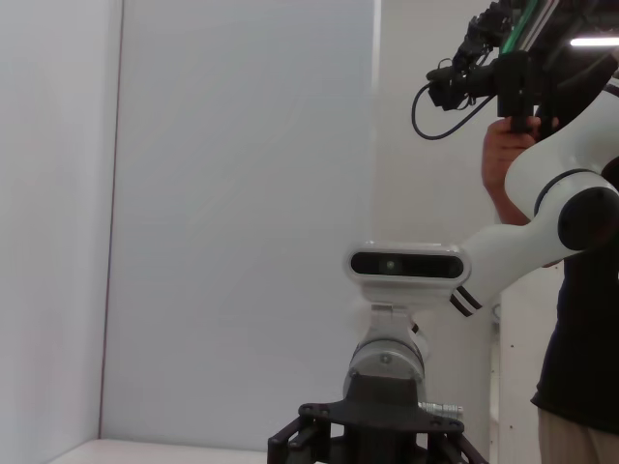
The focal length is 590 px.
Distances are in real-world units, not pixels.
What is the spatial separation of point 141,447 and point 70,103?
0.474m

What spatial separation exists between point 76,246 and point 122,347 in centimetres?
16.4

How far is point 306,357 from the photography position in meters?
0.822

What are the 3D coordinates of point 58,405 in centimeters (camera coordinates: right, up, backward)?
(-31.1, -21.8, -75.6)

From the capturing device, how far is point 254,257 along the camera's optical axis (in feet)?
2.755

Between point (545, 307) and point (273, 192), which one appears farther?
point (545, 307)

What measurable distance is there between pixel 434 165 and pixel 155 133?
93.7 cm

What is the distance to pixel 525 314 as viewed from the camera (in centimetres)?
167.2

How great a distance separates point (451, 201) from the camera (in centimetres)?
160.0

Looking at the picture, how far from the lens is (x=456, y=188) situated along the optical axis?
160.1 centimetres

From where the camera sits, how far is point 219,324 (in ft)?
2.756

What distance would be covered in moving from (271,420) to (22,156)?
46.8 centimetres

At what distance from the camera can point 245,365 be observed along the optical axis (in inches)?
32.73

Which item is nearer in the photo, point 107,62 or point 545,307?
point 107,62

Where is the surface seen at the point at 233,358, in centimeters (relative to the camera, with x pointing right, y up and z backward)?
(-9.8, -17.5, -83.4)

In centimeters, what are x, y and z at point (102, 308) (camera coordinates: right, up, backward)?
(-28.8, -10.6, -84.9)

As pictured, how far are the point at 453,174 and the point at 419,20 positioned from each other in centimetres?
43.1

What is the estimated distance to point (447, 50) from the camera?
160.7 cm

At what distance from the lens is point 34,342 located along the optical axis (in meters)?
0.710

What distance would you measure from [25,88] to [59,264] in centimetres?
21.9

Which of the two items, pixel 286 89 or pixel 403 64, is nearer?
pixel 286 89
